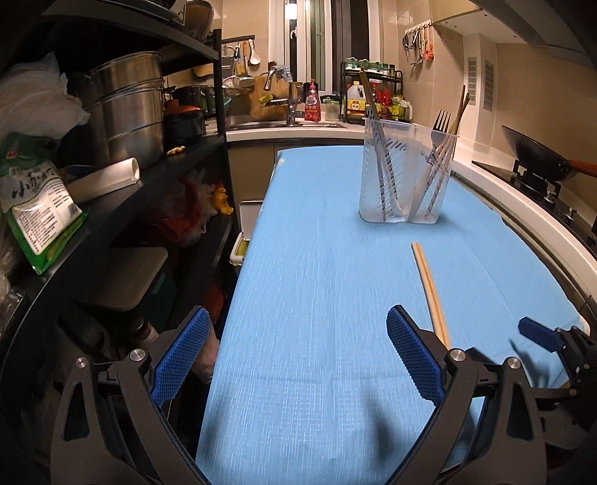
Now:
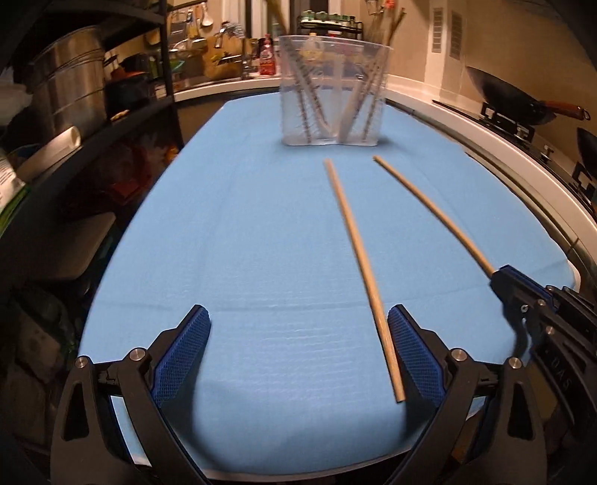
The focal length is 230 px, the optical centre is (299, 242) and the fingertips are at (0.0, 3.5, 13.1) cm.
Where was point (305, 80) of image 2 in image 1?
[386, 160]
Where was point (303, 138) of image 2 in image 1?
[380, 215]
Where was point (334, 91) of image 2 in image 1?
[406, 171]
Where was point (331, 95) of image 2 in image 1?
[404, 175]
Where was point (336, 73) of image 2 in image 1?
[409, 156]
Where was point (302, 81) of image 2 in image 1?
[386, 164]
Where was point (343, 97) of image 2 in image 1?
[413, 177]
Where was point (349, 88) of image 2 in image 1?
[420, 171]
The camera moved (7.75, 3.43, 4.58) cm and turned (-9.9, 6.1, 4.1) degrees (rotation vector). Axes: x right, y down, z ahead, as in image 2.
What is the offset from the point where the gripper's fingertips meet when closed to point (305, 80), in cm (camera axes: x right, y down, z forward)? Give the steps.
In image 1: (386, 160)
Lens distortion: too large to triangulate
Depth ≈ 23.4 cm
Right of the camera ≈ 0.8 cm
Down from the camera ≈ -20.2 cm
From the fingertips = (right, down, depth) - fingertips = (0.8, -20.2, 23.4) - (0.0, 3.5, 13.1) = (0.8, -23.7, 10.3) cm
Would the fingertips close on that exact spot? no
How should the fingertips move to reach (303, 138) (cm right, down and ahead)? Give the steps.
In image 1: (380, 215)
Lens distortion: too large to triangulate
Depth ≈ 28.8 cm
Right of the camera ≈ 0.6 cm
Down from the camera ≈ -14.1 cm
From the fingertips = (right, down, depth) - fingertips = (0.6, -14.1, 28.8) - (0.0, 3.5, 13.1) = (0.6, -17.6, 15.7) cm
Would the fingertips close on that exact spot? no
